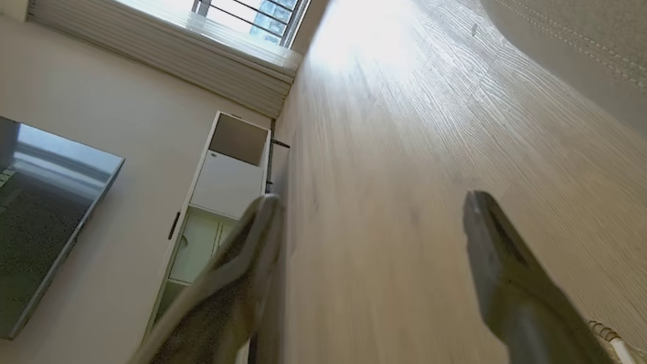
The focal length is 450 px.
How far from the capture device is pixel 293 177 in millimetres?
2566

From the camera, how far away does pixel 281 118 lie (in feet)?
12.656

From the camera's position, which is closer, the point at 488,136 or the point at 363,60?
the point at 488,136

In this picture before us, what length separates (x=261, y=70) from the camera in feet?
12.292

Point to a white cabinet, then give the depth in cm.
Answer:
(223,180), 234.2 cm

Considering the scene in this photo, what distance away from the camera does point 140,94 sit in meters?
3.366

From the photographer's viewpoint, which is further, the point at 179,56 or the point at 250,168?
the point at 179,56

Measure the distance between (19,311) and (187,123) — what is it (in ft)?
5.964

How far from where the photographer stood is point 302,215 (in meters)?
2.158

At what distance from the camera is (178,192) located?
2692 mm

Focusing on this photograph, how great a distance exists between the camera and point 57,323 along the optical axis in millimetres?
1824

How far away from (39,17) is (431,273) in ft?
12.224

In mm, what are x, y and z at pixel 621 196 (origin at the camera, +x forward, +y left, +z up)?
(574, -396, -22)

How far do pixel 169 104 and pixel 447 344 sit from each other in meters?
3.034

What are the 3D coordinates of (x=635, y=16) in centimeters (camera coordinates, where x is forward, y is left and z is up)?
(19.4, -14.7, 7.7)

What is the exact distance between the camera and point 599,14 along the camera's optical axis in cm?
22.0

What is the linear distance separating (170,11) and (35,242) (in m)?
2.279

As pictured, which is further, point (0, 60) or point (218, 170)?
point (0, 60)
